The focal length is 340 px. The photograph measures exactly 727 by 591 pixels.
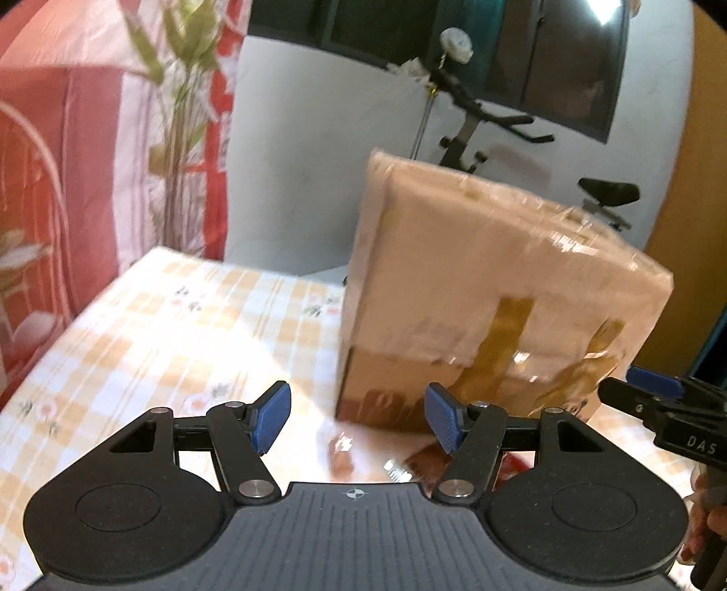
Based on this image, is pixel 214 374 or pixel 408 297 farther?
pixel 214 374

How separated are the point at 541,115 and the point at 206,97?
1.427 metres

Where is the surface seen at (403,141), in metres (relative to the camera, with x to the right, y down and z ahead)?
(0.238, -0.823, 1.525)

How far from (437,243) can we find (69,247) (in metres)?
0.444

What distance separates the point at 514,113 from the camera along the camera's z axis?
1.244 meters

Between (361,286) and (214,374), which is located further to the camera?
(214,374)

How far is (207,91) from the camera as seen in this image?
0.530 meters

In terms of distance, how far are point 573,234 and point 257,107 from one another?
108.1 cm

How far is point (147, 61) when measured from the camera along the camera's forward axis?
330mm

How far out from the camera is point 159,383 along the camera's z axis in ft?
0.941

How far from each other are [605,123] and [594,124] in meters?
0.054

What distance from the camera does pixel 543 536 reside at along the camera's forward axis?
41mm

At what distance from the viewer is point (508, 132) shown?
4.160 feet

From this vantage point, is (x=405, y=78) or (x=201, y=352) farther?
(x=405, y=78)

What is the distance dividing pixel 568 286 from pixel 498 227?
7.8cm

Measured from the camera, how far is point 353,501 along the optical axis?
57 mm

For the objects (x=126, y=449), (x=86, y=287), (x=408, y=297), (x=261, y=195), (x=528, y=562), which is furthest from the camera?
(x=261, y=195)

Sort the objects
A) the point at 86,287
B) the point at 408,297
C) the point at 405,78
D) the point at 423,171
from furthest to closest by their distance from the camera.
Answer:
the point at 405,78 → the point at 86,287 → the point at 408,297 → the point at 423,171

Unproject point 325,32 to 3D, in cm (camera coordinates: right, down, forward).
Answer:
(-12.0, -110.7, 103.2)

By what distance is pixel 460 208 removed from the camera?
19.2cm

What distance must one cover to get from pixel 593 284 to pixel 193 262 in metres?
0.525

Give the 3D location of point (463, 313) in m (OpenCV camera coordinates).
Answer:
(0.076, 0.004, 0.231)

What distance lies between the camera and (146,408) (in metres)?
0.259
